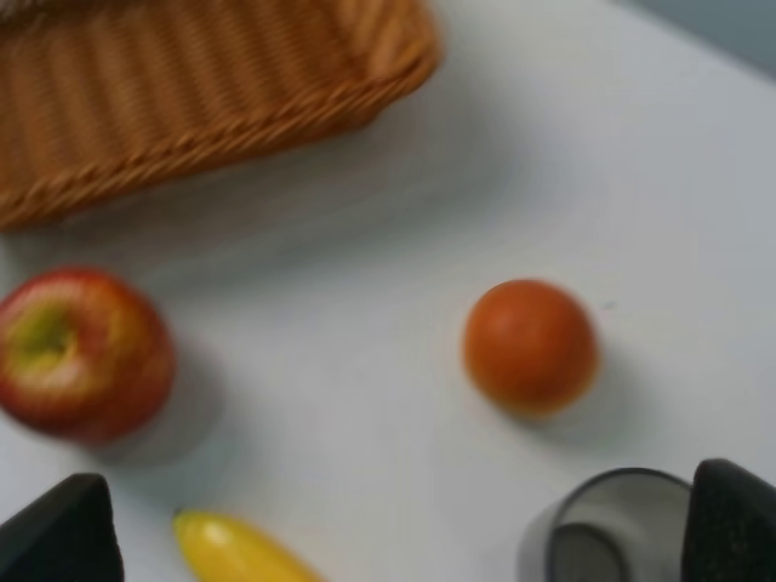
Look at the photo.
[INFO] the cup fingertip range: 25.4 cm
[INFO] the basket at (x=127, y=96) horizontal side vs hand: left
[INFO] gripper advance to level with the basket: 33.7 cm
